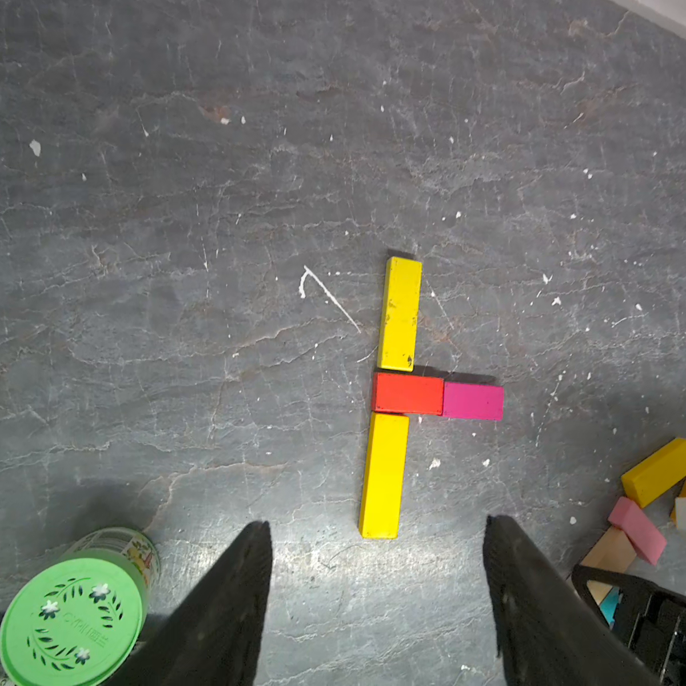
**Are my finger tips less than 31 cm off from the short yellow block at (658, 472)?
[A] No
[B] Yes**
[A]

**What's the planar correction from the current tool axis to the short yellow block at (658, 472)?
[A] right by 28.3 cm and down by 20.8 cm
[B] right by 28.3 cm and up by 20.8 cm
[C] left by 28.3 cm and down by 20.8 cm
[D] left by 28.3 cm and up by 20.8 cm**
[A]

